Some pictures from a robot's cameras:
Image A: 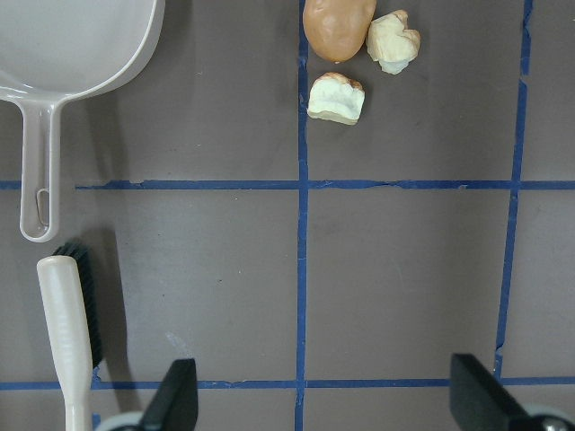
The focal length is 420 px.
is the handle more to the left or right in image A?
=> Left.
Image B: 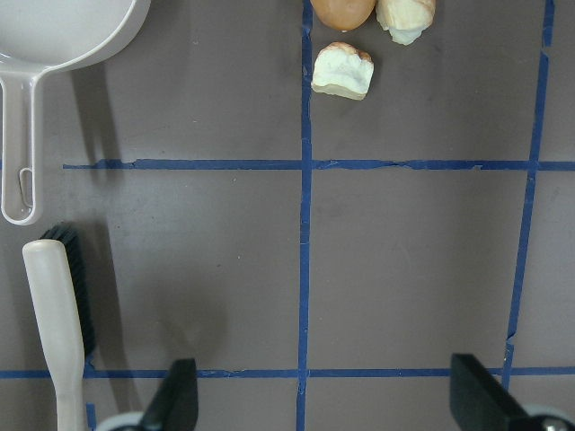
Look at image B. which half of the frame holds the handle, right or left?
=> Left.
